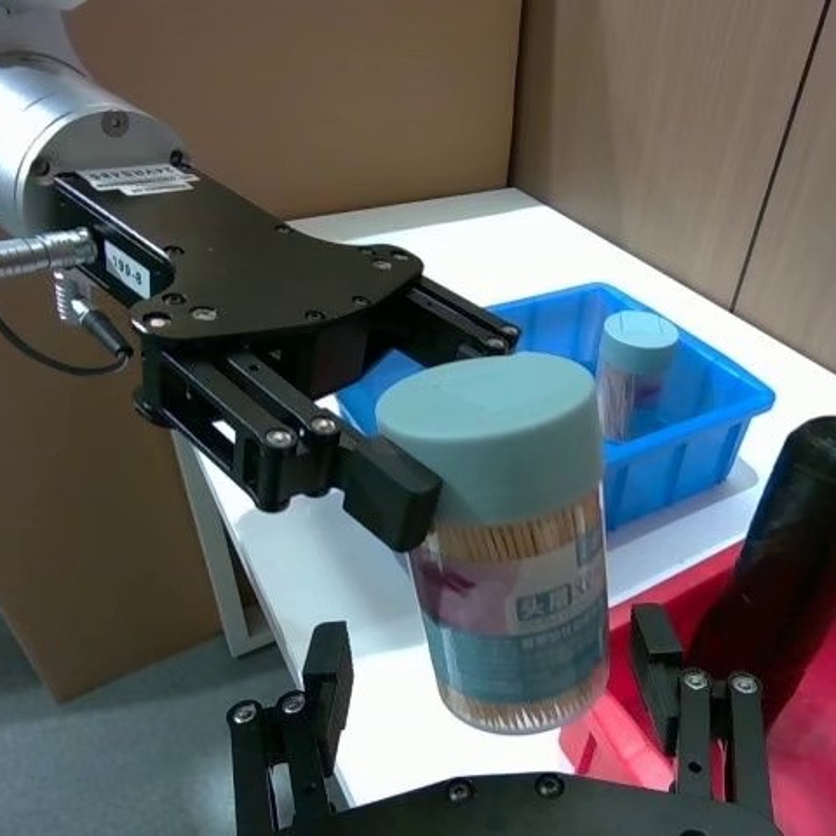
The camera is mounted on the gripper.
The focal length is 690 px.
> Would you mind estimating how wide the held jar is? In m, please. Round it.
0.04m
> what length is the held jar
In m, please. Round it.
0.09m
